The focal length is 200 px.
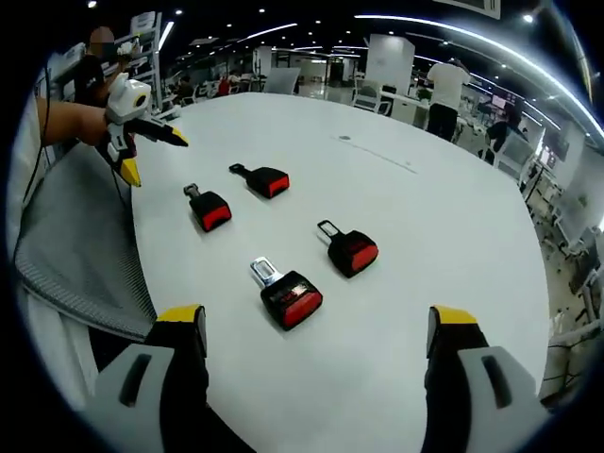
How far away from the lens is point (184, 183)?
412 millimetres

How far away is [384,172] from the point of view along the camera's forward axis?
480 mm

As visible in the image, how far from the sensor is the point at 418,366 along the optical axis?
15.0cm

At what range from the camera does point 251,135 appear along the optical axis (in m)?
0.677

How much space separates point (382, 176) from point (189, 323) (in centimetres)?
48.3

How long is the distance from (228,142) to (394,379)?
2.449 feet

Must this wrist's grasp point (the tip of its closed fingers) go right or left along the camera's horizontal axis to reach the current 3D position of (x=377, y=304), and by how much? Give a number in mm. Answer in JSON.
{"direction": "right", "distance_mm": 79}

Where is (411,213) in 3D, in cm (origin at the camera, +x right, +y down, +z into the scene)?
(20.1, -2.4, 35.0)

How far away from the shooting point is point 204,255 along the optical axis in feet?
0.853

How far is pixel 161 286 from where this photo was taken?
0.696 feet

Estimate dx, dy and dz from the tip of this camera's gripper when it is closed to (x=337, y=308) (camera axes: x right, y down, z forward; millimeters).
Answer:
(30, 31, 86)

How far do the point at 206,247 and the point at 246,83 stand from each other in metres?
5.242

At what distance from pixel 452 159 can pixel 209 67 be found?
19.197 feet

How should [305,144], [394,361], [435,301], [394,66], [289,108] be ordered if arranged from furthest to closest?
[394,66] → [289,108] → [305,144] → [435,301] → [394,361]

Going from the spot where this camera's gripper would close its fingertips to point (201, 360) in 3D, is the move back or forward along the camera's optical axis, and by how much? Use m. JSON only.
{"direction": "back", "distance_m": 0.057}

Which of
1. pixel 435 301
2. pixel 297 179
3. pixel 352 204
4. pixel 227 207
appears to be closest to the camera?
pixel 435 301

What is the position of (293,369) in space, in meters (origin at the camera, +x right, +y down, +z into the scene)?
(-0.013, 0.139, 0.158)

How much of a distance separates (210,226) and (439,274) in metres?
0.359

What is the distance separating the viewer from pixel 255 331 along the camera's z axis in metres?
0.186

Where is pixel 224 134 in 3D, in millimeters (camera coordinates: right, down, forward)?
(-337, -372, 702)

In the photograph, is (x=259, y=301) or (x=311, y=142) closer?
(x=259, y=301)

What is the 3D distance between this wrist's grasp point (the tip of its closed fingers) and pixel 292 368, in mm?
86

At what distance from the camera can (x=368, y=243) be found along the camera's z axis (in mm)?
244

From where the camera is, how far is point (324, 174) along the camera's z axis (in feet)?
1.474

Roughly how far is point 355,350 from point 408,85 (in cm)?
463.1

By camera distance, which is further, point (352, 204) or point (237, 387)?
point (352, 204)

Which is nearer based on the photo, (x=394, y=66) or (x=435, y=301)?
(x=435, y=301)
